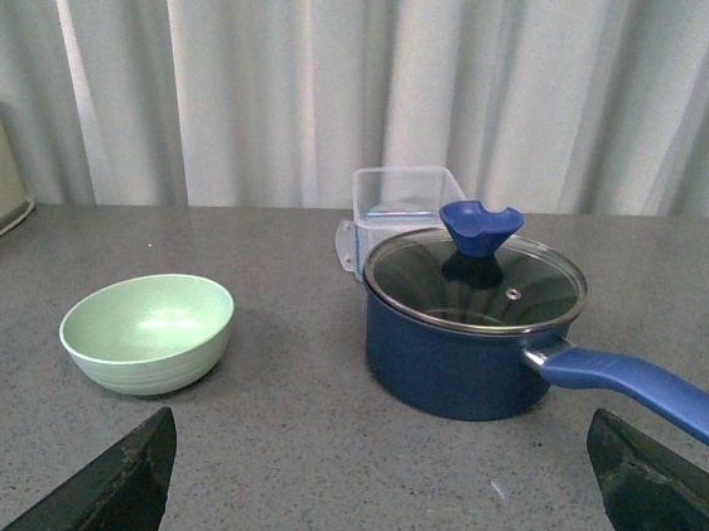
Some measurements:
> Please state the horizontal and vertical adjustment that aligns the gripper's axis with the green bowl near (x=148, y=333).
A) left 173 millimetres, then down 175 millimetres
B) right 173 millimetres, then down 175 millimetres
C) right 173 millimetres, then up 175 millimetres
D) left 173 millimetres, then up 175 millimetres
A
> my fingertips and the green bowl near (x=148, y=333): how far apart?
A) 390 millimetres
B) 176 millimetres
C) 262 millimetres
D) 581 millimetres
A
